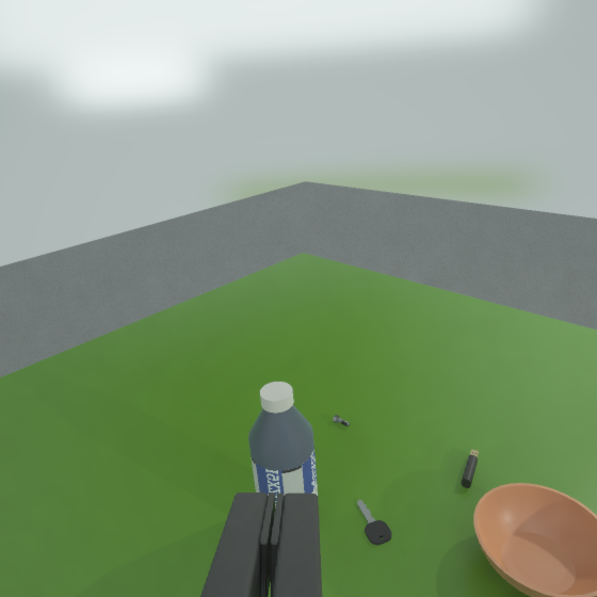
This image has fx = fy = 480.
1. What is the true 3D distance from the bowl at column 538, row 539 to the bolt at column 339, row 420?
~25.8 cm.
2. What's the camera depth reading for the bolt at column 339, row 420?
~63.3 cm.
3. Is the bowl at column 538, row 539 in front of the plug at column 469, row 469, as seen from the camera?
Yes.
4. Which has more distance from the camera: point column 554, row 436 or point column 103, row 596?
Point column 554, row 436.
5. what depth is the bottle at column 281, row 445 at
~43.1 cm.
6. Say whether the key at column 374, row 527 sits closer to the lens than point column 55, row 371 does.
Yes.
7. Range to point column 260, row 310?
~96.3 cm.
